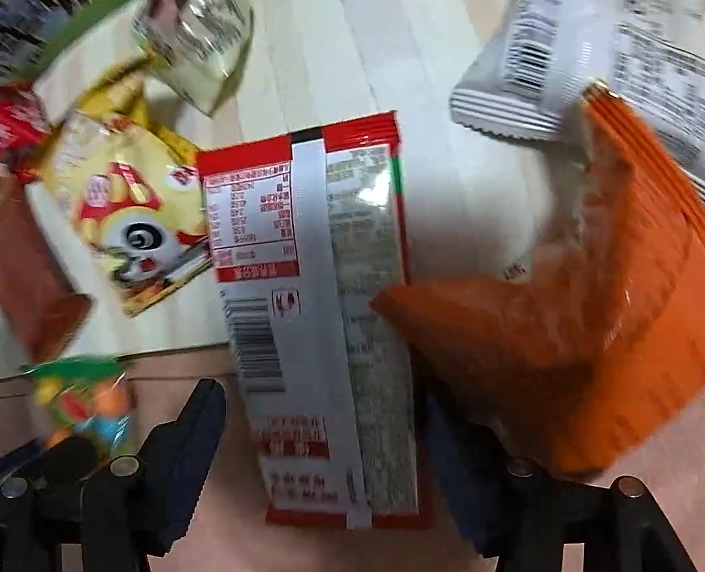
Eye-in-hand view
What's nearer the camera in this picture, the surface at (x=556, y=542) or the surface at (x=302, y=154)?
The surface at (x=556, y=542).
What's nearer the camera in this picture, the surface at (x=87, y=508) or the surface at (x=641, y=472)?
The surface at (x=87, y=508).
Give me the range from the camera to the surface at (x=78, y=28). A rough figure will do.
Roughly 14 cm.
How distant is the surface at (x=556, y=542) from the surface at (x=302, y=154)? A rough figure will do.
Roughly 11 cm.
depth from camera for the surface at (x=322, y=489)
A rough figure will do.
Roughly 12 cm.
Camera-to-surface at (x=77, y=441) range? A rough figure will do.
Roughly 13 cm.
